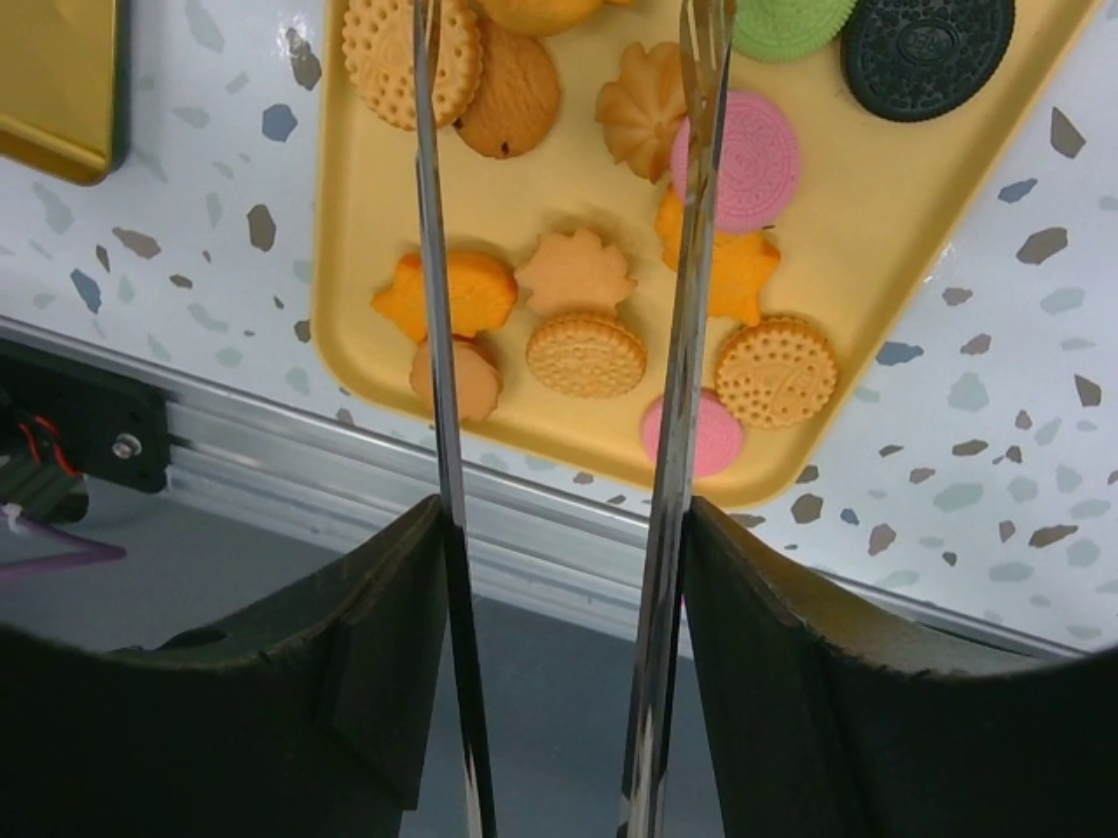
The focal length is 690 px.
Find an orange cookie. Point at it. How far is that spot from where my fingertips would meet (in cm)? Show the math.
Where the fingertips would meet: pixel (566, 512), depth ~ 14.9 cm
Orange cookie: pixel (572, 274), depth ~ 25.8 cm
Forward = object depth - fingertip depth = 25.8 - 14.9 = 10.9 cm
Right of the fingertips ~ 0.1 cm
Down from the fingertips ~ -7.6 cm
Distance = sqrt(forward**2 + right**2 + down**2) = sqrt(10.9**2 + 0.1**2 + (-7.6)**2) = 13.3 cm
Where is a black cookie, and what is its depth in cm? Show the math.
Pixel: (917, 56)
Edge pixels: (842, 61), (1000, 61)
Size in the image = 1000 - 842 = 158 px
Actual size ~ 4.4 cm
Depth = focal length * actual size / size in the image = 690 * 4.4 / 158 = 19.2 cm
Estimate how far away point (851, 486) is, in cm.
31.6
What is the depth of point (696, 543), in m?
0.129
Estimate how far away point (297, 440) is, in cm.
34.9
